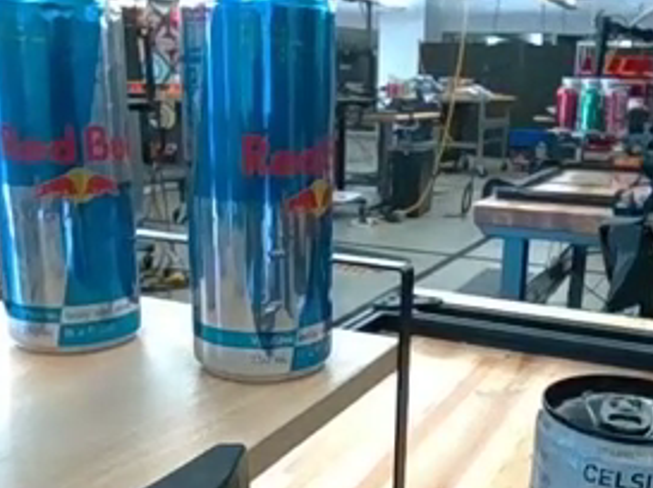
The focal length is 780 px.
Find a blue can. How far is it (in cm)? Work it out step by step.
Location: (259, 27)
Opposite edges: (192, 180), (331, 180)
Apparent size = 331 - 192 = 139 px
True size ≈ 4.8 cm
Depth = focal length × true size / apparent size = 780 × 4.8 / 139 = 26.9 cm
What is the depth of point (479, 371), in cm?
73.8
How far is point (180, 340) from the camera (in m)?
0.33
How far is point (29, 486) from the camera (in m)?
0.21
